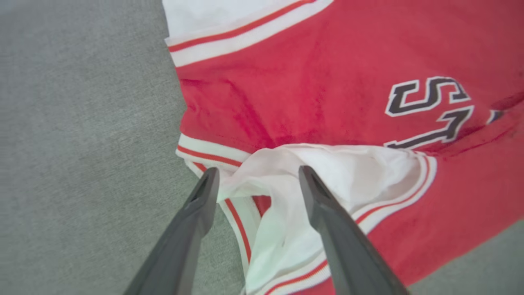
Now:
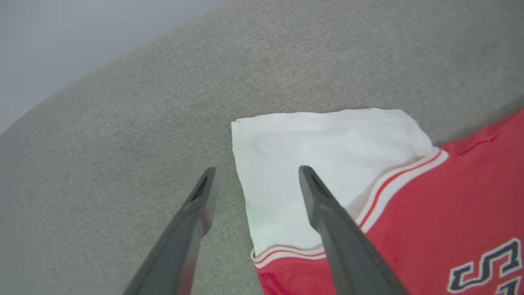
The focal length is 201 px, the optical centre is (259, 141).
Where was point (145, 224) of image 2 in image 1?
[96, 157]
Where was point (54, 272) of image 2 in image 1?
out of view
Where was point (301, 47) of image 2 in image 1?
out of view
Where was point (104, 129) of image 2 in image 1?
[49, 50]
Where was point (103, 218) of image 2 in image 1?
[43, 153]
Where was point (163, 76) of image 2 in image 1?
out of view
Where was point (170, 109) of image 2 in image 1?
[131, 27]
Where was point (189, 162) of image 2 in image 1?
[153, 84]
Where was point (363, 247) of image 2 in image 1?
on the gripper
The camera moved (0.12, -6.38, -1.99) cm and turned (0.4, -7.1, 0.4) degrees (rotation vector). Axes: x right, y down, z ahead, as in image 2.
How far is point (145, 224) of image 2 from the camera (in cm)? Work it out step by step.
In image 1: (96, 157)
Lens distortion: small
Without the rotation = (96, 157) rotated by (-0.4, 7.1, -0.4) degrees = (134, 158)
Parallax in y = 158 - 224 = -66 px
Pixels from centre = 158 - 141 = 17 px
Depth = (focal length * move down - pixels from centre * move ahead) / parallax = (201 * (-6.38) - 17 * (-1.99)) / (-66) = (-1282.38 - (-33.83)) / (-66) = -1248.55 / (-66) = 18.9 cm
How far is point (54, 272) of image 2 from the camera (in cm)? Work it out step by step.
In image 1: out of view, so can't triangulate
Depth: about 19.4 cm
